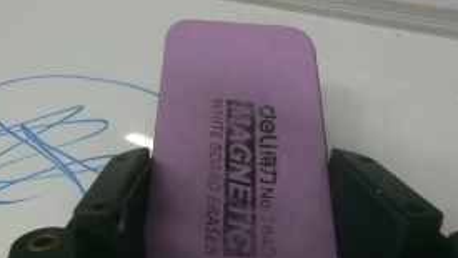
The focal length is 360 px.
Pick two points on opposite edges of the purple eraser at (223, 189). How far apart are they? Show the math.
Physical span ≈ 4.3 cm
Edge pixels: (150, 189), (328, 189)
Span in the image = 328 - 150 = 178 px
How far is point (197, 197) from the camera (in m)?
0.087
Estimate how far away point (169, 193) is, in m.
0.088
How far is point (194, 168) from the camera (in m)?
0.090
